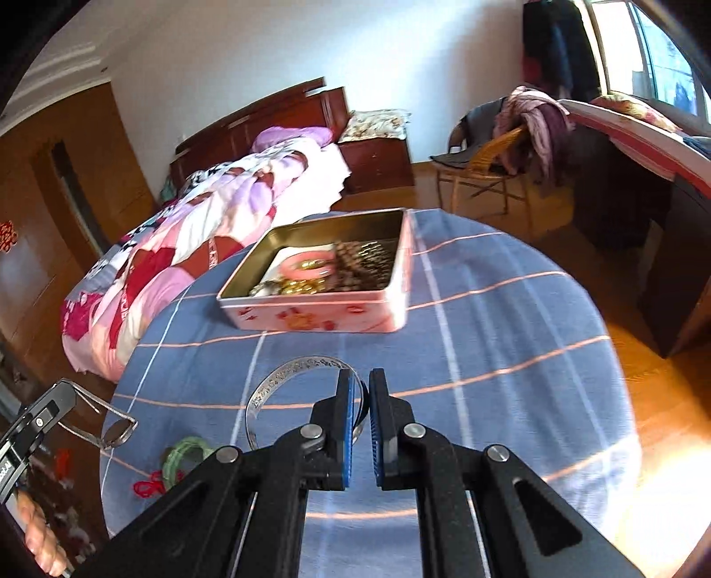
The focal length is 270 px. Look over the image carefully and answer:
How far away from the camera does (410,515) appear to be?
0.418 ft

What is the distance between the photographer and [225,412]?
21.9cm

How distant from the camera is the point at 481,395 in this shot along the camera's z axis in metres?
0.173

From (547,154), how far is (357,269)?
98.1 cm

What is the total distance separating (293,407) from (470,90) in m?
2.544

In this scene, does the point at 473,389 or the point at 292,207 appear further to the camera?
the point at 292,207

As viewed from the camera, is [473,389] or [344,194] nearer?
[473,389]

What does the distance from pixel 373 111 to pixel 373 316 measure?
219.2 cm

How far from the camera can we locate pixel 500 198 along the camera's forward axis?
1.542m

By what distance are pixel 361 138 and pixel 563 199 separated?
1.555 meters

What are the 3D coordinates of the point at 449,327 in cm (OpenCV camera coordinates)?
(7.9, 1.8, 22.9)

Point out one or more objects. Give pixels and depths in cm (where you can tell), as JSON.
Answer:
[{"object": "silver bangle", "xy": [285, 391]}, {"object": "tin", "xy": [320, 276], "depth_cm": 30.2}, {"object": "green bangle", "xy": [185, 456]}]

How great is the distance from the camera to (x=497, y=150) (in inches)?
32.29

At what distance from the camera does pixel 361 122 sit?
1759mm

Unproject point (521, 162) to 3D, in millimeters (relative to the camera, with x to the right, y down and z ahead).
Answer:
(681, -602, 879)

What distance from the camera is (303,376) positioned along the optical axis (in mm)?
231

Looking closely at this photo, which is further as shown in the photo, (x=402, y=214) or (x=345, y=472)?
(x=402, y=214)

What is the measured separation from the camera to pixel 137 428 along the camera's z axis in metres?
0.213
